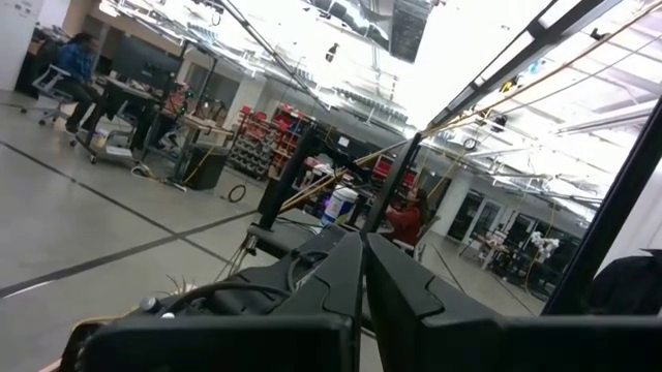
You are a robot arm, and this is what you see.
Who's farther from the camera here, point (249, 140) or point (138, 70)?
point (249, 140)

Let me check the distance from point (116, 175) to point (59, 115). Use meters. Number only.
1.41

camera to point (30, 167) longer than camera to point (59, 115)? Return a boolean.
false

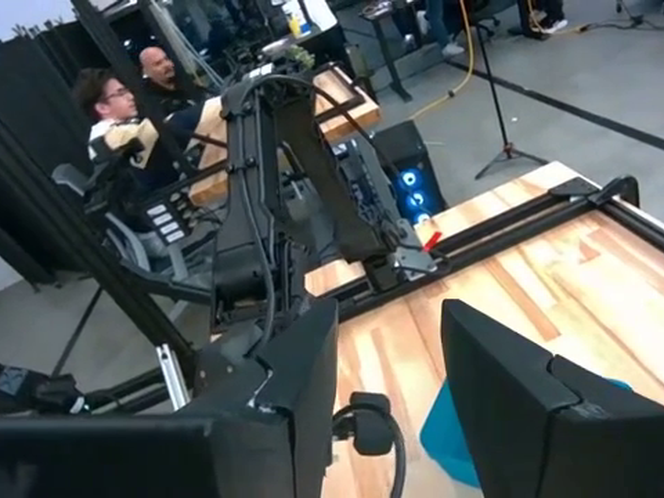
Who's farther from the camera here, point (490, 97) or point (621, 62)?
point (490, 97)

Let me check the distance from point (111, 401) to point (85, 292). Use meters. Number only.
3.25

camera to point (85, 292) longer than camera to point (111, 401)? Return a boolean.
true

